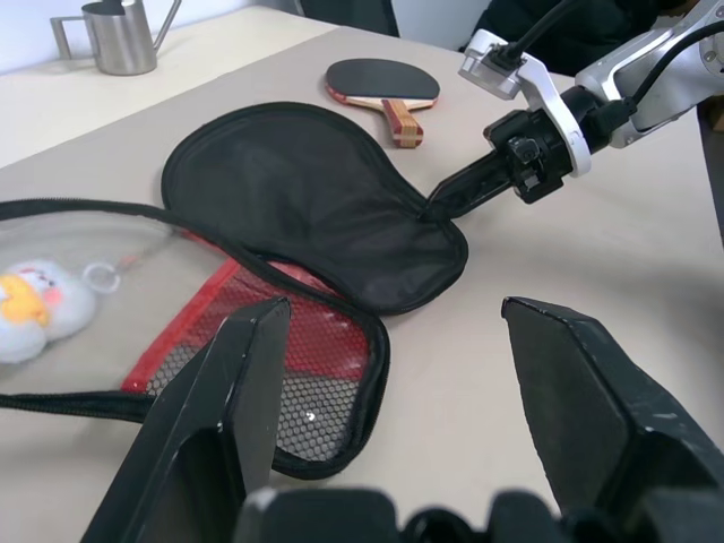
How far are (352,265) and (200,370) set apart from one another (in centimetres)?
24.8

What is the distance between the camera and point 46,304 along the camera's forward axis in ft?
0.78

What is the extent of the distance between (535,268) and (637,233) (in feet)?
0.41

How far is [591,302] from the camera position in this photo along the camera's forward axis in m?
0.32

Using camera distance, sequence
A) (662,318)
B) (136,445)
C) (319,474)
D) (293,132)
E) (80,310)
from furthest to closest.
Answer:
(293,132), (662,318), (80,310), (319,474), (136,445)

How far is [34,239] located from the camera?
31.7cm

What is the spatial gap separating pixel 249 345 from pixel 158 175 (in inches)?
14.87

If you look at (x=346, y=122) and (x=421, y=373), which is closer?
(x=421, y=373)

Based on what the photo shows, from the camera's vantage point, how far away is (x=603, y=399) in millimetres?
65

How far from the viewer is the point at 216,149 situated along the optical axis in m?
0.42

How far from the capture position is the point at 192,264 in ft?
1.04

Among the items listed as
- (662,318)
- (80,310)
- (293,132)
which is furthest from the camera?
(293,132)

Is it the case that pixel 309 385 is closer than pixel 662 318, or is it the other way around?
pixel 309 385

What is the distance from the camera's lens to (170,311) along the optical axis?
0.28 meters

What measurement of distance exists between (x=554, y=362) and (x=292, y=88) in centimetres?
56.6

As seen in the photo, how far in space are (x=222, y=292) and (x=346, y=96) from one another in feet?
1.17

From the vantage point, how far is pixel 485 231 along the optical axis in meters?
0.37

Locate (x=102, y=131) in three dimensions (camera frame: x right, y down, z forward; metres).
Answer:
(-0.267, -0.148, 0.457)

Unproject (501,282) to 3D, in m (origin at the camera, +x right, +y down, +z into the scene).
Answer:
(0.105, 0.006, 0.331)

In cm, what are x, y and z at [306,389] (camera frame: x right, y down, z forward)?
(-3.0, 6.4, 24.5)

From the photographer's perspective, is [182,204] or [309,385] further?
[182,204]

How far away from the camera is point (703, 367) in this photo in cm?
28.8

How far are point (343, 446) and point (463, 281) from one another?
0.16m
